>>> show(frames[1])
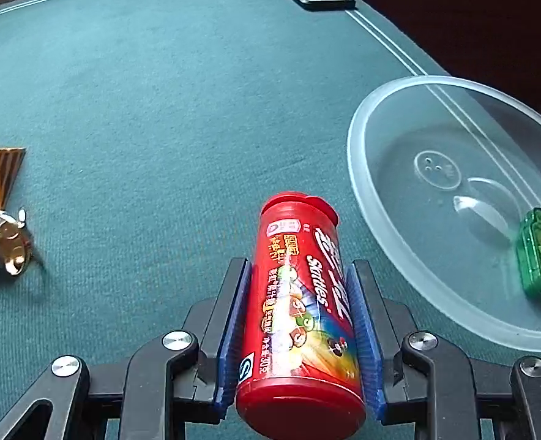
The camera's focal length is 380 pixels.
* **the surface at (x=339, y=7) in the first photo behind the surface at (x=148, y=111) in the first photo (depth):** 14.4 centimetres
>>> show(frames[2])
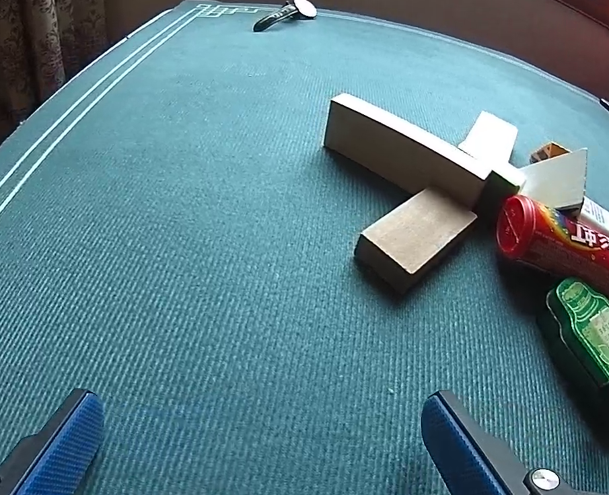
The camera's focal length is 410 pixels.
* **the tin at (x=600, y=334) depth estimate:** 13.6 centimetres
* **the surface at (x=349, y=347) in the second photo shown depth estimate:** 13.9 centimetres
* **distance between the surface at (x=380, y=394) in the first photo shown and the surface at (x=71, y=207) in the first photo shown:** 20.1 centimetres
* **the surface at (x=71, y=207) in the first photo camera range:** 20.7 centimetres
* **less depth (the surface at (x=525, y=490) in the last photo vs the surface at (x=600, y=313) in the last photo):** The surface at (x=525, y=490) in the last photo
